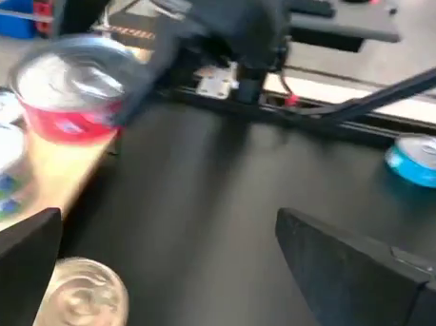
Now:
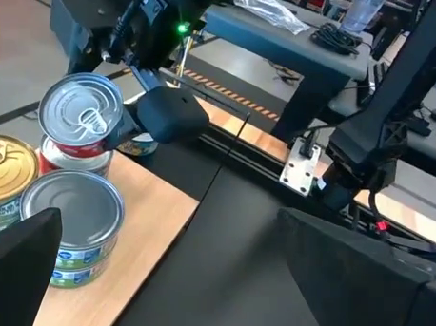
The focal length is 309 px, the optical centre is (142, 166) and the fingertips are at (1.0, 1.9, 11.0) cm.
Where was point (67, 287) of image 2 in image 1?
[2, 220]
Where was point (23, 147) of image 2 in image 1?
out of view
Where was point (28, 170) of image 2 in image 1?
out of view
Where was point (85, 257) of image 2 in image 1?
out of view
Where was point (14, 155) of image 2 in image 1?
out of view
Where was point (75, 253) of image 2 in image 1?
out of view
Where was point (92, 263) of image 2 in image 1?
[12, 191]
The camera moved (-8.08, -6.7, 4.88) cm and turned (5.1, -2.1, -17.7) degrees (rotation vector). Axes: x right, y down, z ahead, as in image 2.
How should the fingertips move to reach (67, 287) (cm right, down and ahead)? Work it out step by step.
Match in image 1: (2, 220)
Lens distortion: small
Corrected for the turn = (2, 220) rotated by (-5.1, 2.1, 17.7) degrees = (0, 204)
Disparity in y = 204 - 287 = -83 px
Pixels from centre = 204 - 166 = 38 px
Depth = (focal length * move down - pixels from centre * move ahead) / disparity = (309 * (-6.7) - 38 * 4.88) / (-83) = (-2070.3 - 185.44) / (-83) = -2255.74 / (-83) = 27.2 cm
Right of the camera = (x - centre x) * depth / focal length = (67 - 142) * 27.2 / 309 = -6.6 cm
Down from the camera = (y - centre y) * depth / focal length = (287 - 166) * 27.2 / 309 = 10.7 cm
Offset = (right, down, depth) - fingertips = (-6.6, 10.7, 27.2) - (1.0, 1.9, 11.0) = (-7.6, 8.8, 16.2) cm
Between the fingers? no
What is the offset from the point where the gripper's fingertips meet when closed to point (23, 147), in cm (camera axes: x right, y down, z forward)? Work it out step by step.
Match in image 1: out of view, so can't triangulate
Estimated depth: about 28.8 cm
Right of the camera = (x - centre x) * depth / focal length = (23 - 142) * 28.8 / 309 = -11.1 cm
Down from the camera = (y - centre y) * depth / focal length = (147 - 166) * 28.8 / 309 = -1.8 cm
Offset = (right, down, depth) - fingertips = (-11.1, -1.8, 28.8) - (1.0, 1.9, 11.0) = (-12.1, -3.7, 17.8) cm
Between the fingers? no
